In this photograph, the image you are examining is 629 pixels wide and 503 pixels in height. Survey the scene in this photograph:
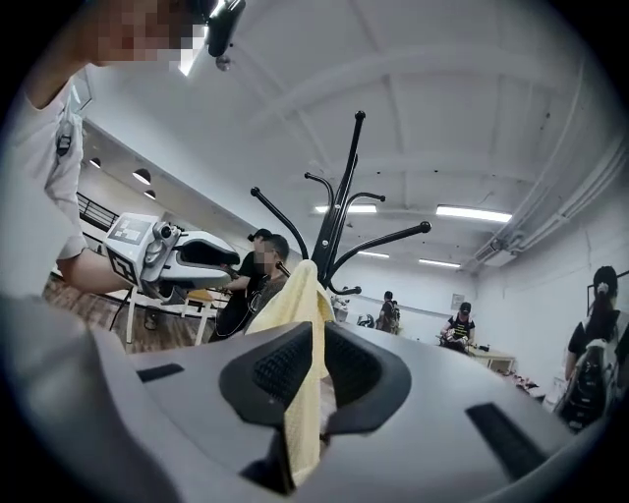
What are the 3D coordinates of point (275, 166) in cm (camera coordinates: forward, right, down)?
(309.2, -100.9, -194.9)

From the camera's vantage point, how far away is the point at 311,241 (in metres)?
5.049

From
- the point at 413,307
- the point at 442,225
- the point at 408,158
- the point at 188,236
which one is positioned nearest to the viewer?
the point at 188,236

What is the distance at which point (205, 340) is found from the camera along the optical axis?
1.784 m

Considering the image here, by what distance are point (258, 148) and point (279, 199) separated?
138.2 centimetres

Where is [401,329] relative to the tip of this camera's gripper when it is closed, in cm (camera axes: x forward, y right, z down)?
(431.4, 281.2, 263.9)

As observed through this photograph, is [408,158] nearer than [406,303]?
Yes

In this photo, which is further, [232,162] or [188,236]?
[232,162]

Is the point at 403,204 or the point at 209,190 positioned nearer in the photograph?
the point at 209,190

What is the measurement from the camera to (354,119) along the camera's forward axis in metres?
1.797

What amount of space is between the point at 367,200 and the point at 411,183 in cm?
109.3

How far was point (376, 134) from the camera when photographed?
1890 millimetres

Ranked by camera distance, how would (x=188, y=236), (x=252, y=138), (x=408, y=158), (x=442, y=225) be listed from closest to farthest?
(x=188, y=236), (x=408, y=158), (x=252, y=138), (x=442, y=225)

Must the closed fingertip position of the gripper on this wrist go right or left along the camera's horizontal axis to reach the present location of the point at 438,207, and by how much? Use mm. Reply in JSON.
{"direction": "right", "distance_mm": 1701}

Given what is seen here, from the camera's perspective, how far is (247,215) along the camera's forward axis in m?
3.092

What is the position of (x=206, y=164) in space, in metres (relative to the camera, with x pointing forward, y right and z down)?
(2.232, -2.167, -1.670)

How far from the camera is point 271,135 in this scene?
236.3cm

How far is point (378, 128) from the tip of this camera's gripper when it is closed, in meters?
2.707

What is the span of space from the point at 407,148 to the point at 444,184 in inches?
38.39

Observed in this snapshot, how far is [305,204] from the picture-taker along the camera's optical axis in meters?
4.143

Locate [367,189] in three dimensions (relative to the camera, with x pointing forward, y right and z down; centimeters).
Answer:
(301.0, 102.1, -134.3)

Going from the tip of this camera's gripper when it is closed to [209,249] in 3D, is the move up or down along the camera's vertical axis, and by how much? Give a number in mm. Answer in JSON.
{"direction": "up", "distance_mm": 57}

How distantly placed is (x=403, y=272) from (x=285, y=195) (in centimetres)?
473.2

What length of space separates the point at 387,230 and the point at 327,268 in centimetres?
426.8

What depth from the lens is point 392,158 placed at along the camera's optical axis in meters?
2.163

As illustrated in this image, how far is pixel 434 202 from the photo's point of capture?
2.552 meters

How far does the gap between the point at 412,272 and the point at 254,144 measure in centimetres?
599.4
